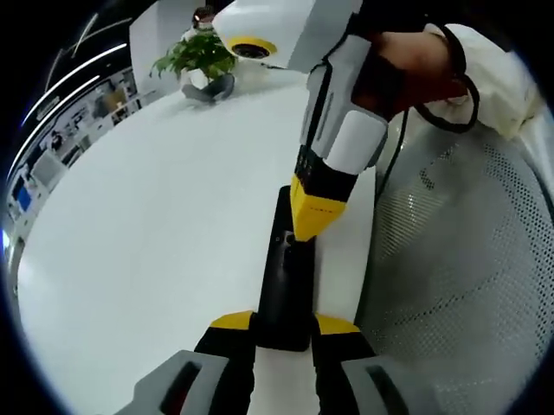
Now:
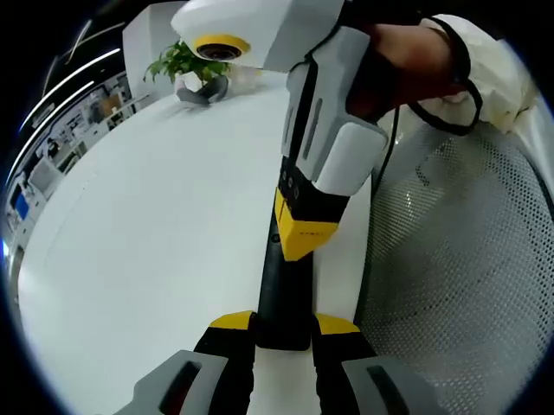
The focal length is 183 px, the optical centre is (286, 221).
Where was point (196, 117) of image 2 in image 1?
[201, 114]
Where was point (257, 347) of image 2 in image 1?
[257, 348]
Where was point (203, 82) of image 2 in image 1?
[209, 80]
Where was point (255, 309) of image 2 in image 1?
[256, 310]
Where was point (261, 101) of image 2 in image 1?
[267, 100]
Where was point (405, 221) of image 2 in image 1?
[408, 226]
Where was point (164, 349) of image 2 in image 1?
[164, 346]
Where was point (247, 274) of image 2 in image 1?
[249, 273]
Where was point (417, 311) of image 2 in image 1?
[417, 316]
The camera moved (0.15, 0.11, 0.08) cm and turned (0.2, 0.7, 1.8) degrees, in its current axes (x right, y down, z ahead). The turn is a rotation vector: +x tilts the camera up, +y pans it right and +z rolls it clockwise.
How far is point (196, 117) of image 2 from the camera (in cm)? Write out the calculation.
Match in image 1: (201, 114)
Lens distortion: too large to triangulate
Estimated depth ≈ 37.9 cm
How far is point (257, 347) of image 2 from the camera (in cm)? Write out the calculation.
Match in image 1: (257, 348)
Lens distortion: too large to triangulate
Estimated depth ≈ 11.3 cm
